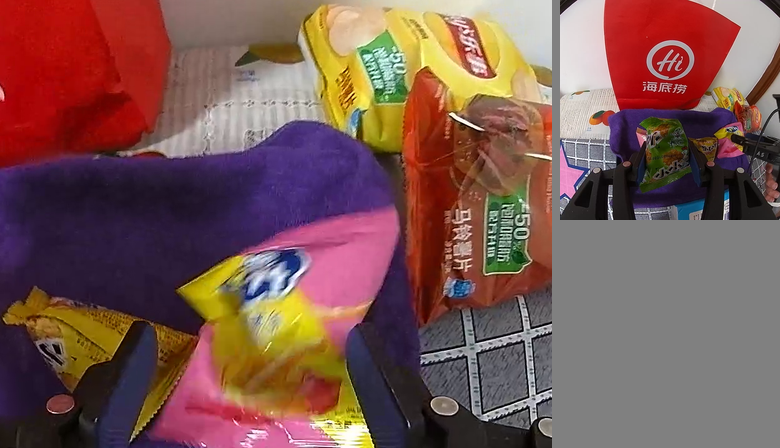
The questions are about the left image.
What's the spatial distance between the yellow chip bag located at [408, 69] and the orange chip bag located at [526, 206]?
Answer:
approximately 9.9 cm
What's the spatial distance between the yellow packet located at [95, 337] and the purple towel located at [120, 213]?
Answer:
approximately 8.6 cm
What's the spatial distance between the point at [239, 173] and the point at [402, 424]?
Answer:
approximately 14.6 cm
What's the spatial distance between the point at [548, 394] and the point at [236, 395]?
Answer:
approximately 18.2 cm
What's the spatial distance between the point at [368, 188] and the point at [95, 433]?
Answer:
approximately 14.8 cm
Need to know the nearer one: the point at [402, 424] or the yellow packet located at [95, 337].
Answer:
the point at [402, 424]
